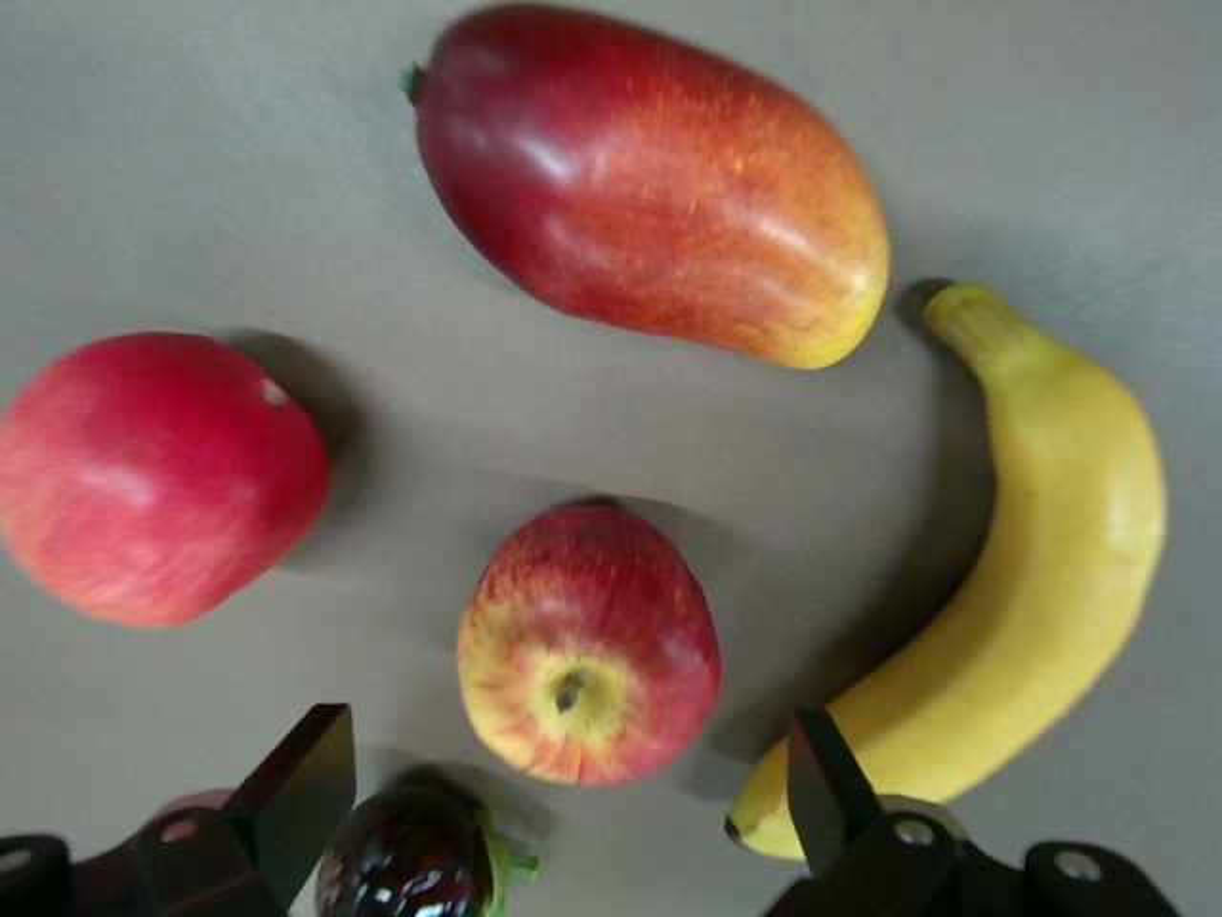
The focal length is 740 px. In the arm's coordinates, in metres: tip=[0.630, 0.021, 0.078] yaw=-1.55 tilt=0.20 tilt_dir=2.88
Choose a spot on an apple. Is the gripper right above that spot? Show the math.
Apple: pixel (587, 639)
Where the gripper would land: (582, 683)
Gap right in the picture ≈ 0.001 m
Gap up in the picture ≈ 0.014 m
Picture right, in the arm's axes = (cos(yaw), sin(yaw)) = (cos(-1.55), sin(-1.55)) = (0.021, -1.000)
Picture up, in the arm's axes = (-sin(yaw), cos(yaw)) = (1.000, 0.021)
Move = gap right · picture right + gap up · picture up = 0.001 · (0.021, -1.000) + 0.014 · (1.000, 0.021) = (0.014, -0.001) m
Goal = tip + move = (0.630, 0.021) + (0.014, -0.001) = (0.644, 0.020) m
Length of the move = √(0.014² + (-0.001)²) = 0.014 m
Lined up (within 0.02 m)? 0.014 < 0.02, so yes
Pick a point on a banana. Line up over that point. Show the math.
Banana: pixel (1045, 610)
Where the gripper would land: (582, 683)
Gap right in the picture ≈ 0.125 m
Gap up in the picture ≈ 0.008 m
Picture right, in the arm's axes = (cos(yaw), sin(yaw)) = (cos(-1.55), sin(-1.55)) = (0.021, -1.000)
Picture up, in the arm's axes = (-sin(yaw), cos(yaw)) = (1.000, 0.021)
Move = gap right · picture right + gap up · picture up = 0.125 · (0.021, -1.000) + 0.008 · (1.000, 0.021) = (0.011, -0.125) m
Goal = tip + move = (0.630, 0.021) + (0.011, -0.125) = (0.641, -0.104) m
Length of the move = √(0.011² + (-0.125)²) = 0.125 m
Already lined up (within 0.02 m)? 0.125 ≥ 0.02, so no
